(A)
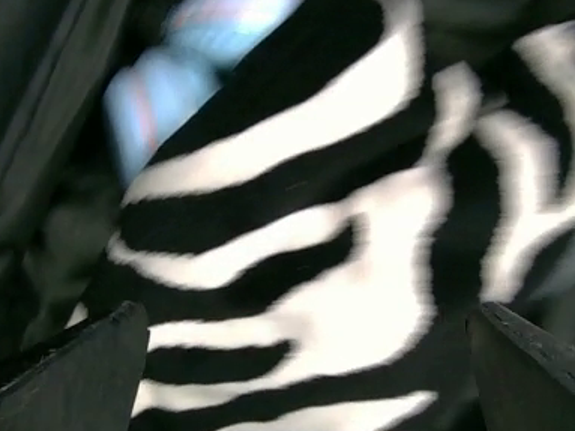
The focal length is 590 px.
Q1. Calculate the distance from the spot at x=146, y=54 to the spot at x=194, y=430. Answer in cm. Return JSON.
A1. {"answer_cm": 23.0}

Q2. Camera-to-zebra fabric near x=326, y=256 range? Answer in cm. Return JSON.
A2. {"answer_cm": 32.5}

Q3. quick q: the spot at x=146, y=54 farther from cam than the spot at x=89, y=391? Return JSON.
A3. {"answer": true}

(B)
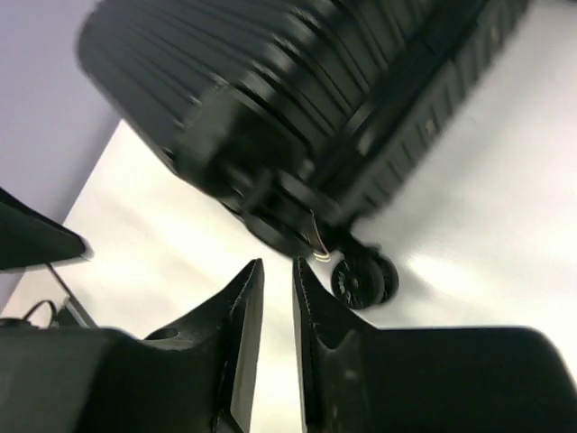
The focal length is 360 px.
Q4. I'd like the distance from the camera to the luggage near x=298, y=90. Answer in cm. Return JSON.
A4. {"answer_cm": 22.7}

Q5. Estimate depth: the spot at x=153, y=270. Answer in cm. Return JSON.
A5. {"answer_cm": 52.9}

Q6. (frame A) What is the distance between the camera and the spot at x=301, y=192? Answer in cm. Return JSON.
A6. {"answer_cm": 32.8}

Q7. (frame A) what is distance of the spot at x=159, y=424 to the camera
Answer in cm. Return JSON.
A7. {"answer_cm": 34.9}

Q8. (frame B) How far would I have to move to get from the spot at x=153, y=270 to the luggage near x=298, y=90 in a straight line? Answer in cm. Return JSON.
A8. {"answer_cm": 39.8}

